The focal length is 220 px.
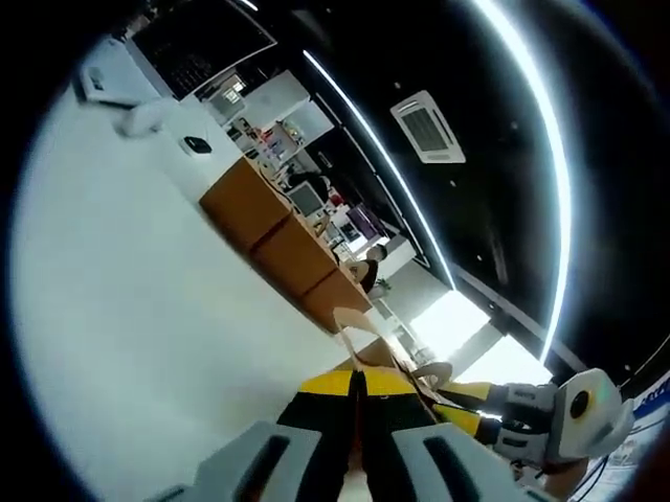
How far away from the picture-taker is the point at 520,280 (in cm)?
294.0

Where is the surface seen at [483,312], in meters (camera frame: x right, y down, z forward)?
(3.123, 1.004, 4.508)

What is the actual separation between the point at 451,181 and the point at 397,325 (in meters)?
3.087

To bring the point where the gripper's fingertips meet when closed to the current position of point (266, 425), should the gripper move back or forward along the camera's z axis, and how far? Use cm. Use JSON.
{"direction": "back", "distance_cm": 7.1}

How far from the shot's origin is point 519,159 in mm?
1624

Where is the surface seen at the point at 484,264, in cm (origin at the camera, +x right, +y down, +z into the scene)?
(258.4, -11.3, 374.9)

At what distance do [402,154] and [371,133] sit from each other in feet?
2.288

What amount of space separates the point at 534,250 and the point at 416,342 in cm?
341.1

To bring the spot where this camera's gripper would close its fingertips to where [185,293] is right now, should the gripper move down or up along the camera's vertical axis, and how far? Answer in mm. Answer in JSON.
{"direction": "up", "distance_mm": 34}

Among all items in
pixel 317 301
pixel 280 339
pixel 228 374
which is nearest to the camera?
pixel 228 374

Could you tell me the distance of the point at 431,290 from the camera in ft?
17.795

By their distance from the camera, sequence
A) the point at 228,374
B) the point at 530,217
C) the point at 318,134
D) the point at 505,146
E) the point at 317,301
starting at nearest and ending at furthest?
1. the point at 228,374
2. the point at 317,301
3. the point at 505,146
4. the point at 530,217
5. the point at 318,134

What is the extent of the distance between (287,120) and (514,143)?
11.672 ft

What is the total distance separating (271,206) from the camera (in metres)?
0.250

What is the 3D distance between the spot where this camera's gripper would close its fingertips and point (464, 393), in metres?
0.124

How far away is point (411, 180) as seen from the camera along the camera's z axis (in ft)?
13.075

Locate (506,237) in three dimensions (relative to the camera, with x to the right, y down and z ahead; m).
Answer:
(2.343, -0.485, 2.726)

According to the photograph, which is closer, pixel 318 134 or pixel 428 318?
pixel 318 134

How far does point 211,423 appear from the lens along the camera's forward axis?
0.076 metres

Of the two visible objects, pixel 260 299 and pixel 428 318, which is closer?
pixel 260 299

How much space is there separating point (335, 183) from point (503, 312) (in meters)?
5.377

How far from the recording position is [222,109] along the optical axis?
1.607m

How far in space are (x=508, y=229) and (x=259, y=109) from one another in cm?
540.5

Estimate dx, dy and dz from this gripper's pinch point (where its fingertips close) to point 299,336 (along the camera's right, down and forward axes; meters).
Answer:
(-0.059, 0.029, 0.126)

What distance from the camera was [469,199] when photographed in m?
2.929

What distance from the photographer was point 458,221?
3642mm

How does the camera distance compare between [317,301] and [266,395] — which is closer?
[266,395]
